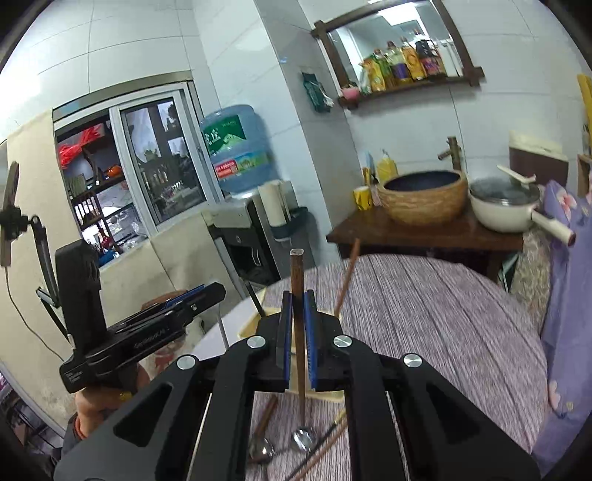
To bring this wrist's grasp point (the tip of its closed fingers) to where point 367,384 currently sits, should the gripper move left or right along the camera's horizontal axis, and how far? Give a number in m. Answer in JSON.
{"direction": "right", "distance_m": 0.020}

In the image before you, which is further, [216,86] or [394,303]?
[216,86]

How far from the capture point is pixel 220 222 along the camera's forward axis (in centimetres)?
102.4

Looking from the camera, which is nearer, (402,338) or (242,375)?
(242,375)

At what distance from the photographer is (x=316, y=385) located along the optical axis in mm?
66

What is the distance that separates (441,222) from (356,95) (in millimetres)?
703

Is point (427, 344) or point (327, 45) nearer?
point (427, 344)

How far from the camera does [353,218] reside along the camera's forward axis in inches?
40.58

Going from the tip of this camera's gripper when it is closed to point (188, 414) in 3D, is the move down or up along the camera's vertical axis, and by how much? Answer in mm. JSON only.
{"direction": "down", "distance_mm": 18}

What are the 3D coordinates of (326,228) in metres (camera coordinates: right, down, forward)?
(0.136, -0.047, 1.024)

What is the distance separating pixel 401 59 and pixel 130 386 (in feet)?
4.010

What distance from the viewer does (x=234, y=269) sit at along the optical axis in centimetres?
118.4

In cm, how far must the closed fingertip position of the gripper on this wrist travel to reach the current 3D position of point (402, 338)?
34.7

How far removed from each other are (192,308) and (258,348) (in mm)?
118

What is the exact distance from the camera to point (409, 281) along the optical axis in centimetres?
50.9

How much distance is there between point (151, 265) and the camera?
86.8cm

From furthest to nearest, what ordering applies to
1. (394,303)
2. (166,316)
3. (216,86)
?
(216,86)
(394,303)
(166,316)

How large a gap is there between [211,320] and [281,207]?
694 mm

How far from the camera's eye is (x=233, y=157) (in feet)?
2.833

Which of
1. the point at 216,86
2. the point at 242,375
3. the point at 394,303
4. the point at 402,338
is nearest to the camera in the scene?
the point at 242,375

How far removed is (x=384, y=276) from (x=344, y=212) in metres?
0.547

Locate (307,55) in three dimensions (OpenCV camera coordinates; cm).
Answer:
(5.4, -90.7, 85.3)

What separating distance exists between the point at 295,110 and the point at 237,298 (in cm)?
99.0

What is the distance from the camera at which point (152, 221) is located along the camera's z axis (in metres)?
0.894

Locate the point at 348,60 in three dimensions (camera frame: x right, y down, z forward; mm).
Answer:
(271, -927, 894)

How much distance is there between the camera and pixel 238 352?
7.2 centimetres

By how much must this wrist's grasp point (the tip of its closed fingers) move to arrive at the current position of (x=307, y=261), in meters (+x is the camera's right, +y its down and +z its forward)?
(0.054, 0.077, 1.012)
